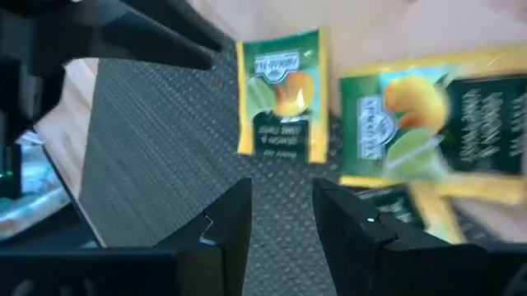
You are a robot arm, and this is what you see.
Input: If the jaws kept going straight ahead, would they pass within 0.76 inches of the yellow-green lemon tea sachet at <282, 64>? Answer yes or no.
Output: no
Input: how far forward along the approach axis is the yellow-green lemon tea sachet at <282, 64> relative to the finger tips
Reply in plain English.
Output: 2.9 inches.
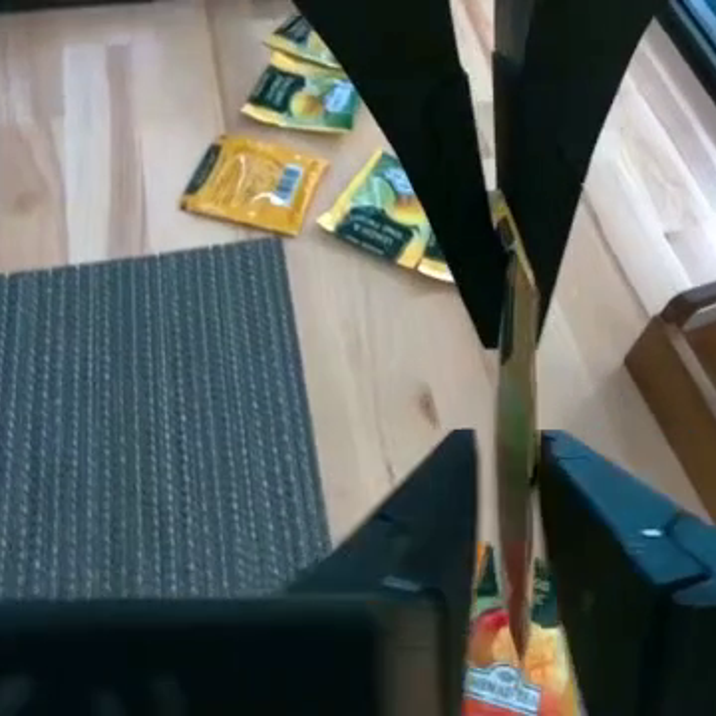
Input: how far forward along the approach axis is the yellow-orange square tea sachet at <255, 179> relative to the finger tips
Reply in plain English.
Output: 12.4 inches.
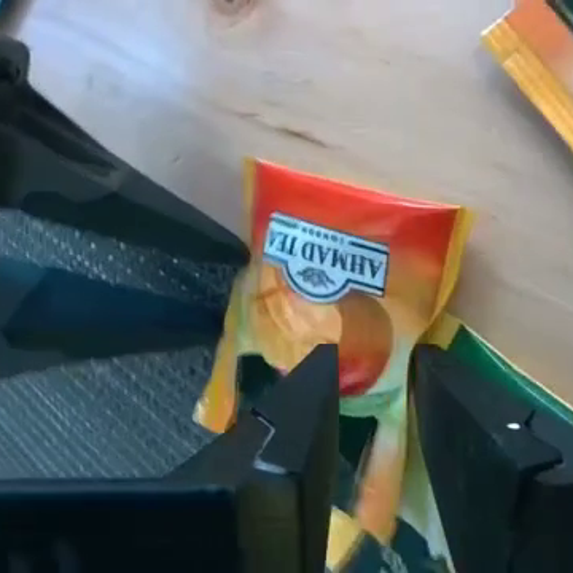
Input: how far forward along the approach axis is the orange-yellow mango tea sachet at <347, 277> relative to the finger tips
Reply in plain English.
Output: 0.6 inches.
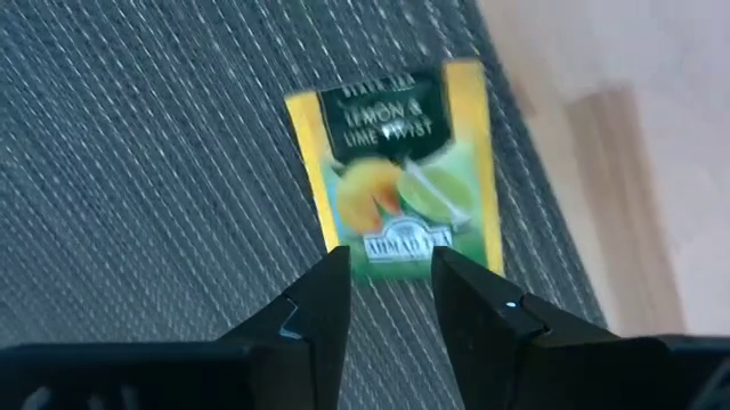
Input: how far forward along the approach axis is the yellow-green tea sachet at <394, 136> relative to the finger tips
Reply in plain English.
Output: 1.1 inches.
